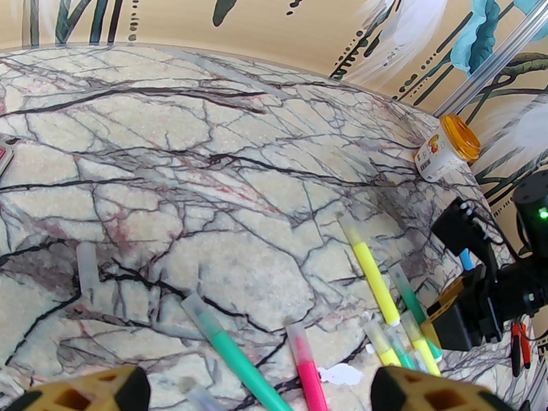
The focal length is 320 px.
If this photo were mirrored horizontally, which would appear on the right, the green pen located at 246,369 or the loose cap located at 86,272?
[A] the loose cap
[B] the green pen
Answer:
A
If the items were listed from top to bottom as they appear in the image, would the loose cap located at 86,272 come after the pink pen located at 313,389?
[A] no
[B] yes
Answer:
A
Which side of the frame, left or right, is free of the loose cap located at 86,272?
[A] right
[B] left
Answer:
A
